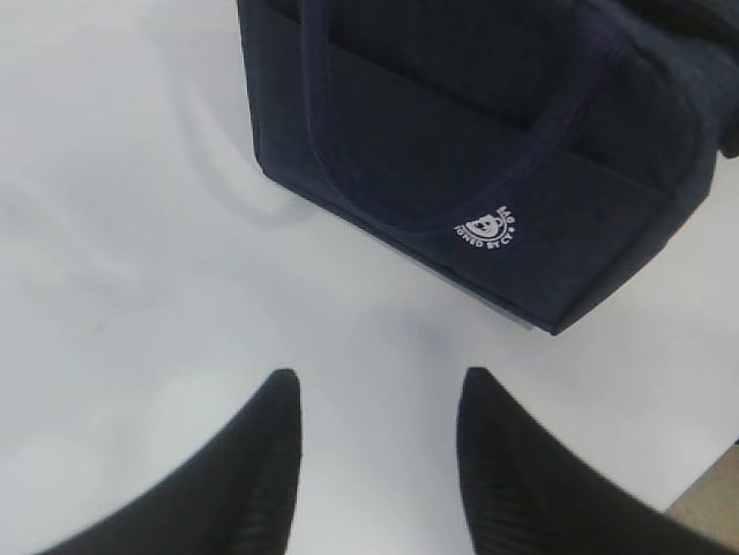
- In terms of depth, which comes first from the camera: point (586, 431) or point (405, 37)?
- point (405, 37)
- Judge whether point (629, 411) lies more than 0.2 m away from the camera.
- yes
- What's the distance from my viewpoint to point (584, 422)?
- 0.331 m
- How far away from the viewer does point (725, 382) sit?
- 0.347 m
- Estimate the distance from the camera to point (661, 332).
- 0.359 m
